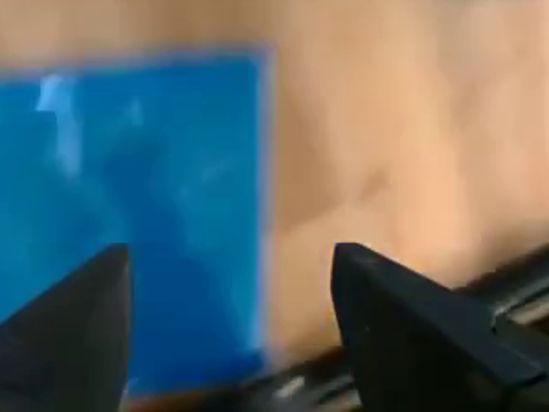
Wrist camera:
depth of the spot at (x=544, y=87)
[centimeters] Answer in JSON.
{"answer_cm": 34.1}
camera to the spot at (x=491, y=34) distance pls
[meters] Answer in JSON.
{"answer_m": 0.312}
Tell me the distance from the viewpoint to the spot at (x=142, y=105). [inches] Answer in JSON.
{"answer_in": 10.1}
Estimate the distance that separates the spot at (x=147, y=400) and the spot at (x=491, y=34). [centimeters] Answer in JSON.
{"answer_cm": 27.0}
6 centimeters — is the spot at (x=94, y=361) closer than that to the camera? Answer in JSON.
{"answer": false}
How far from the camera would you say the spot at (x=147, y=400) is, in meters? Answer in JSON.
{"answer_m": 0.345}
